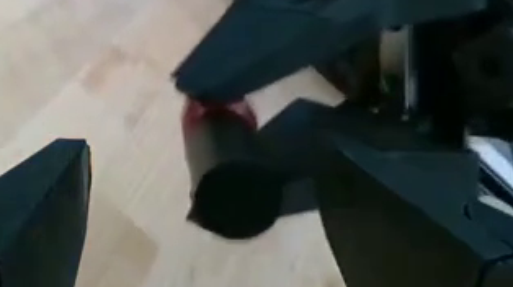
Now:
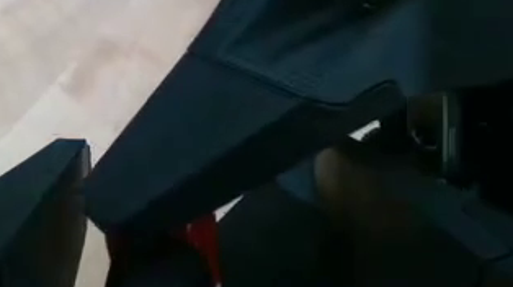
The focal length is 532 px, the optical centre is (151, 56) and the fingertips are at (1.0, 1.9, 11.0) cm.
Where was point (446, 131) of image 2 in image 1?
[408, 81]
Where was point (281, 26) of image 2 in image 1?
out of view
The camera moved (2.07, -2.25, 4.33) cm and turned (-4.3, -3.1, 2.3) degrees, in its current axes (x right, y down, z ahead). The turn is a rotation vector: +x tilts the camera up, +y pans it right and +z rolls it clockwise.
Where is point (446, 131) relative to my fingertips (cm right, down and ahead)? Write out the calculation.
Same point in image 1: (408, 81)
Lens distortion: small
Without the rotation = (408, 81) rotated by (4.3, 3.1, -2.3) degrees = (445, 30)
Disparity in y = 30 − 131 = -101 px
Pixels from centre = 30 − 56 = -26 px
Depth = (focal length × move down − pixels from centre × move ahead) ÷ disparity = (532 × (-2.25) − (-26) × 4.33) ÷ (-101) = (-1197 − (-112.58)) ÷ (-101) = -1084.42 ÷ (-101) = 10.7 cm
Right of the camera = (x − centre x) × depth ÷ focal length = (446 − 151) × 10.7 ÷ 532 = 5.9 cm
Down from the camera = (y − centre y) × depth ÷ focal length = (131 − 56) × 10.7 ÷ 532 = 1.5 cm
From the fingertips = (right, down, depth) − fingertips = (5.9, 1.5, 10.7) − (1.0, 1.9, 11.0) = (4.9, -0.4, -0.3) cm
Is that point where the fingertips would close? no
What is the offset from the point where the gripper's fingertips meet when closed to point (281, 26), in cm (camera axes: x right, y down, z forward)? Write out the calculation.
Same point in image 1: out of view, so can't triangulate
Depth by eye ≈ 9.0 cm
Right of the camera = (x − centre x) × depth ÷ focal length = (281 − 151) × 9.0 ÷ 532 = 2.2 cm
Down from the camera = (y − centre y) × depth ÷ focal length = (26 − 56) × 9.0 ÷ 532 = -0.5 cm
From the fingertips = (right, down, depth) − fingertips = (2.2, -0.5, 9.0) − (1.0, 1.9, 11.0) = (1.2, -2.4, -2.0) cm
Is that point where the fingertips would close? no
